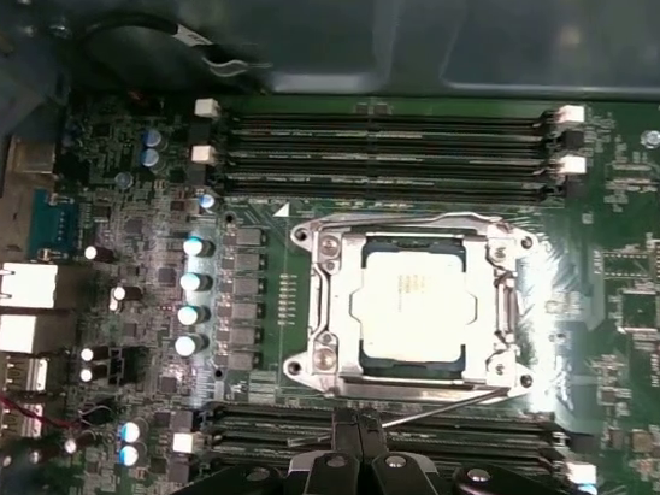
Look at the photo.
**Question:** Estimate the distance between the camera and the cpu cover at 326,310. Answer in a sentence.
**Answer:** In this image, the depth of the cpu cover at 326,310 is roughly 19.6cm.

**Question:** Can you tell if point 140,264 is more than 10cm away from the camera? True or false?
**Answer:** true

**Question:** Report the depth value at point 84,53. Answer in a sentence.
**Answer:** From where the picture was taken, point 84,53 is about 17.1cm away.

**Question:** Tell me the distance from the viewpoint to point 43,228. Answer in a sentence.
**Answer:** From the viewpoint of this photo, point 43,228 is 20.2cm away.

